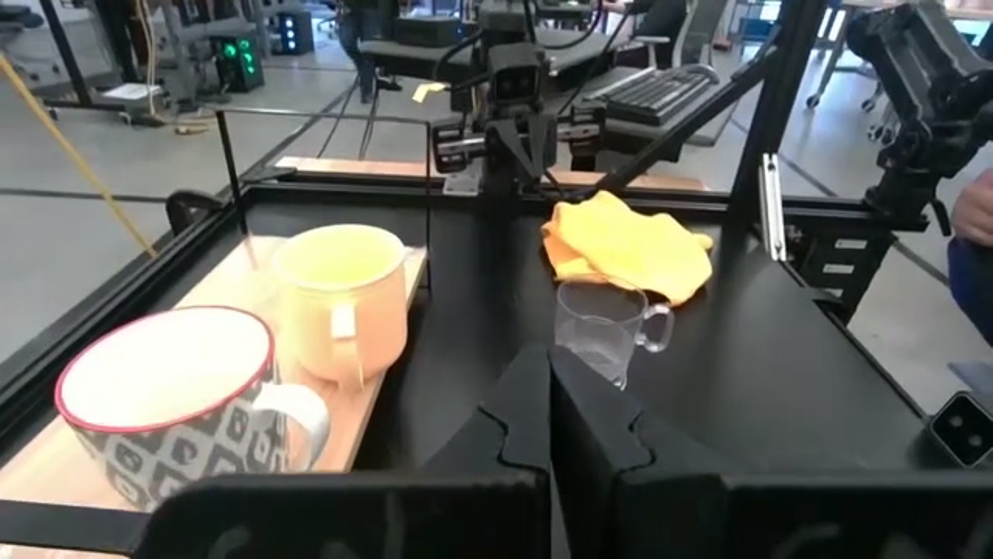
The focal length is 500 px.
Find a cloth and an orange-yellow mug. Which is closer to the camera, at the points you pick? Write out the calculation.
Cloth: pixel (608, 241), depth ≈ 60.3 cm
Orange-yellow mug: pixel (339, 263), depth ≈ 35.7 cm
Depths: 35.7 < 60.3
Answer: orange-yellow mug
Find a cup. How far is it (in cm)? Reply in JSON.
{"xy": [174, 402], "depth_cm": 19.9}
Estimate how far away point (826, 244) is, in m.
0.784
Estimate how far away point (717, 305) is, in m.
0.559
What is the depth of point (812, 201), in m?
0.808
